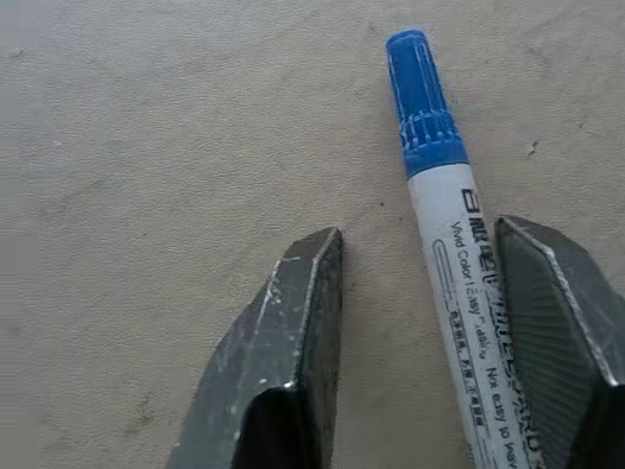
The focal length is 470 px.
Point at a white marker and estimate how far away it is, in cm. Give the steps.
Position in the image: (500, 436)
Edge pixels: (430, 277), (494, 262)
Span in the image = √((494 - 430)² + (277 - 262)²) = 66 px
Actual span ≈ 1.2 cm
Distance from the camera = focal length · actual span / span in the image = 470 · 1.2 / 66 = 8.5 cm
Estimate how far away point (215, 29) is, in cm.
12.7
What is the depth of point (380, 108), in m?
0.12
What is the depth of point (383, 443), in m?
0.09
